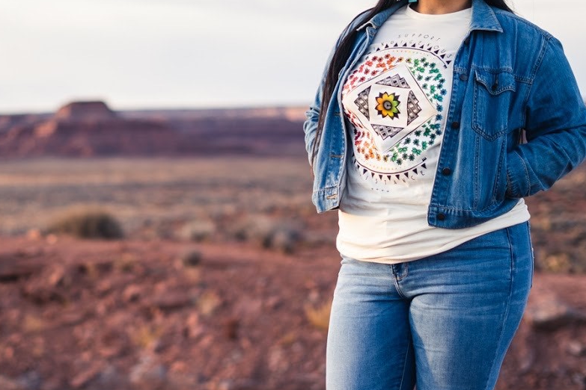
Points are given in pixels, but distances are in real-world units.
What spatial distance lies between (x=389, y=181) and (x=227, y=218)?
2263 centimetres

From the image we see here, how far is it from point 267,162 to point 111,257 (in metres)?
66.5

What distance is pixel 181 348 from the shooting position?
12.1 metres

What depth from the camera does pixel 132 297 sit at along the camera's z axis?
12889 mm

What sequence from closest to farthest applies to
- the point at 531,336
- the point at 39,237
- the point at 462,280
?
the point at 462,280 → the point at 531,336 → the point at 39,237

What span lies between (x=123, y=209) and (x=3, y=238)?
1890 centimetres

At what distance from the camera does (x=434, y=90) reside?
2.87 meters

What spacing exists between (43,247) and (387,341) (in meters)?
11.9

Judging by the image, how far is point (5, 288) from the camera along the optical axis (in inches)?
515

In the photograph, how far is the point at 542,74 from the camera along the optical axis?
2.95 meters

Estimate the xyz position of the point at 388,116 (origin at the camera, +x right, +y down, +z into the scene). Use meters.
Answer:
(0.28, -0.23, 2.90)

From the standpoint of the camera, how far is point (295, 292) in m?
12.8

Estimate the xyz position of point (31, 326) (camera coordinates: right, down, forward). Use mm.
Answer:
(-3467, 1756, 12383)

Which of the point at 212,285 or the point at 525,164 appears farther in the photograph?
the point at 212,285

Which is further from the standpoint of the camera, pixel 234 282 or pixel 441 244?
pixel 234 282

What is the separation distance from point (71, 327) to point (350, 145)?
10.2 metres

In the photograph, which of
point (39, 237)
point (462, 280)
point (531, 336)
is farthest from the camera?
point (39, 237)

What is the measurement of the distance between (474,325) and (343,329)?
40 centimetres

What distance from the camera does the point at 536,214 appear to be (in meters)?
24.0

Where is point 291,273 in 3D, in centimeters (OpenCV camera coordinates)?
(-3, 110, 1336)

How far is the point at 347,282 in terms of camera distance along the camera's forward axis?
118 inches

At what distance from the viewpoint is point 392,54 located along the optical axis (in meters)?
2.97

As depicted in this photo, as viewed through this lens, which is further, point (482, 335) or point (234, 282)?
point (234, 282)
